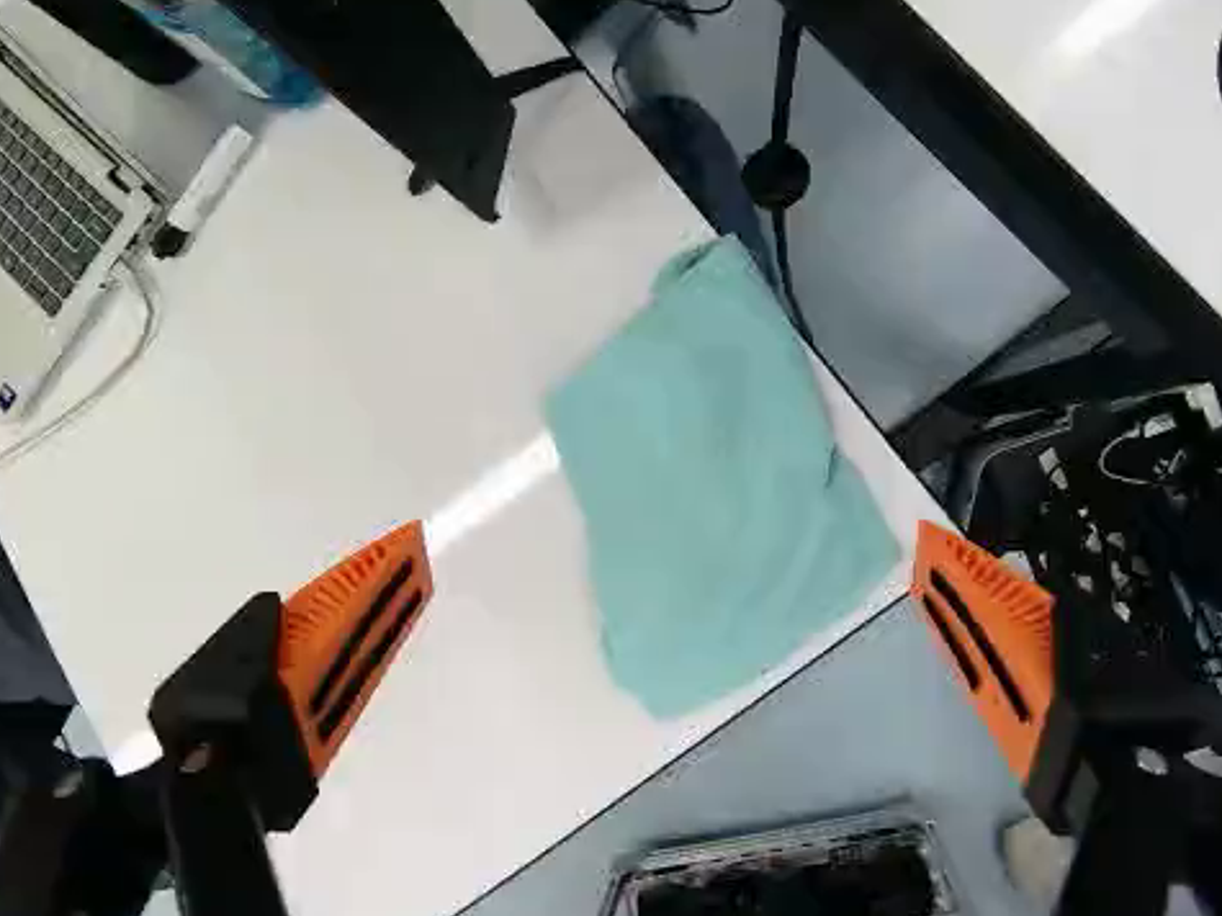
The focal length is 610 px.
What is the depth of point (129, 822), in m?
0.102
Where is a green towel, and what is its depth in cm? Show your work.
Position in the image: (737, 536)
Edge pixels: (622, 330), (778, 660)
Apparent span = √((778 - 622)² + (660 - 330)²) = 365 px
Physical span ≈ 22.2 cm
Distance from the camera = focal length · physical span / apparent span = 610 · 22.2 / 365 = 37.1 cm
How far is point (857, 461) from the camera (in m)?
0.385
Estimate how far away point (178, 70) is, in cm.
48.2
